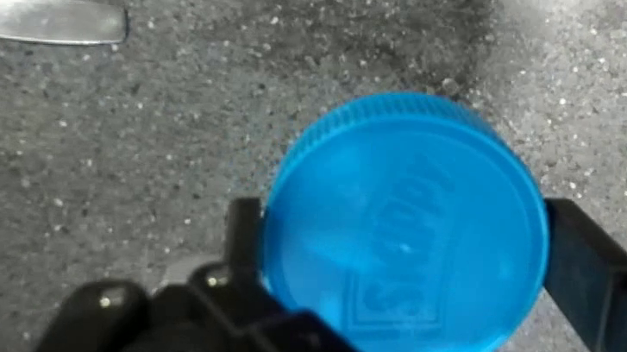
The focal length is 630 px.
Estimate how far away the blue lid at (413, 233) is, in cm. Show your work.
Actual size ≈ 6.9 cm
Edges: (291, 147), (528, 313)
Apparent size = √((528 − 291)² + (313 − 147)²) = 289 px
Distance from the camera = focal length × actual size ÷ apparent size = 630 × 6.9 ÷ 289 = 15.0 cm
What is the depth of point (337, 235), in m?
0.15
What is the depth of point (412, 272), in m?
0.15
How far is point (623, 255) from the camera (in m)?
0.13
